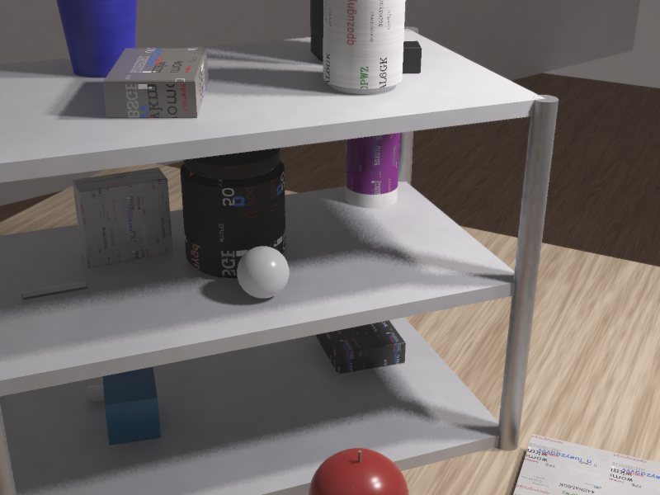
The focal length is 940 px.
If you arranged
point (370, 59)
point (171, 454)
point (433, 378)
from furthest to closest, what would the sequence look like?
point (433, 378) → point (171, 454) → point (370, 59)

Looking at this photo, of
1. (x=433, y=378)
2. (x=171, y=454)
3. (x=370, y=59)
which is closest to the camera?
(x=370, y=59)

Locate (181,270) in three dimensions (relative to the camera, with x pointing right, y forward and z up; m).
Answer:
(-0.130, 0.824, -0.020)

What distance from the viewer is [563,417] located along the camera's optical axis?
3.040 feet

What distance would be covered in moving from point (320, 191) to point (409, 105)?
10.89 inches

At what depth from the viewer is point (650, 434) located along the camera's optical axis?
0.90 m

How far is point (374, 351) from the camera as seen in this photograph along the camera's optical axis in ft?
3.18

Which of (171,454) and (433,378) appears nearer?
(171,454)

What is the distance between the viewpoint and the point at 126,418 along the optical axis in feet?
2.80

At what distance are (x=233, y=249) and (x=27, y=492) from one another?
0.27 m

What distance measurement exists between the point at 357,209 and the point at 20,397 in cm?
38.2

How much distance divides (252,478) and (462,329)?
1.152ft

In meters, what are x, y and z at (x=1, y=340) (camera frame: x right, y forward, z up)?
(-0.251, 0.719, -0.071)

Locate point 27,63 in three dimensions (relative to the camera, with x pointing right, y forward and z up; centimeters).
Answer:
(-26.4, 82.4, 16.1)

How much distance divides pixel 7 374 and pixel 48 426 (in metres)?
0.23

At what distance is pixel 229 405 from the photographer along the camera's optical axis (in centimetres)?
91.8

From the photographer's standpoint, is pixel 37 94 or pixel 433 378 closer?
pixel 37 94

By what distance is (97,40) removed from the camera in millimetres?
767

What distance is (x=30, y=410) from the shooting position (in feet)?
2.98

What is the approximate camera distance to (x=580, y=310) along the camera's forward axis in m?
1.11

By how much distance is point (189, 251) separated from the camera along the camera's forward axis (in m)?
0.82

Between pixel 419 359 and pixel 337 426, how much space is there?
0.481ft

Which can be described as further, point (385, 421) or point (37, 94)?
point (385, 421)
